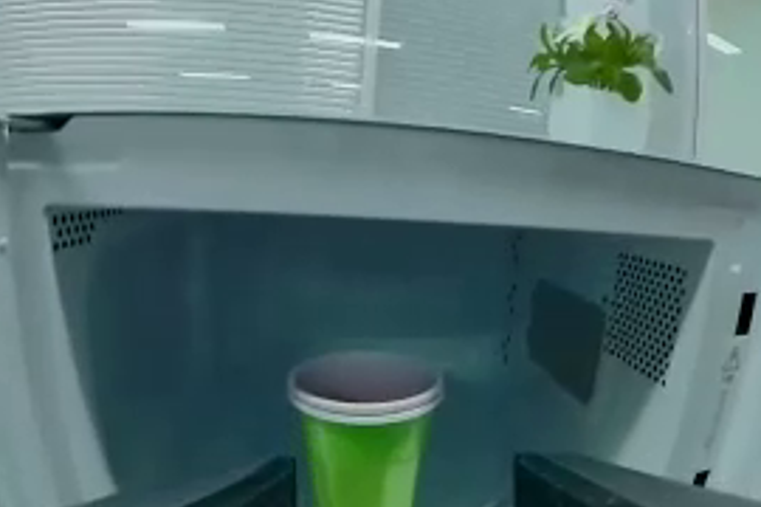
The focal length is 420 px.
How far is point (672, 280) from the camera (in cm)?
20.4
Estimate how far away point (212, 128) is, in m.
0.137
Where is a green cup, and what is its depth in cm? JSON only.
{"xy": [362, 449], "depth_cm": 19.5}
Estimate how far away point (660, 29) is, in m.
1.186
